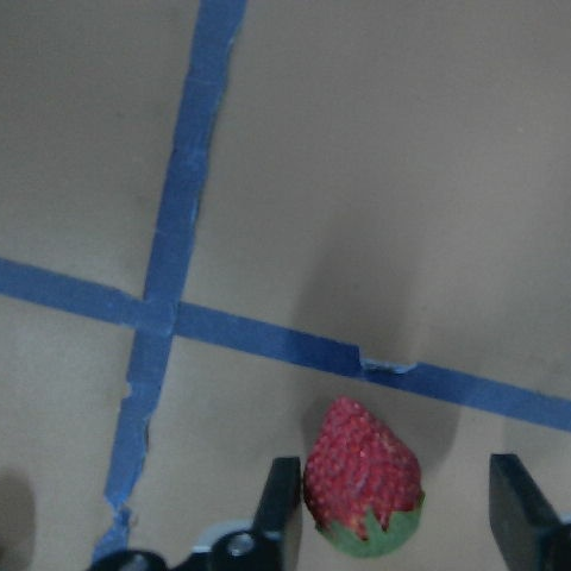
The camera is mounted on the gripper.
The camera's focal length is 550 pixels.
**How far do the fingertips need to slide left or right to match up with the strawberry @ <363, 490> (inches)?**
left 0.4 inches

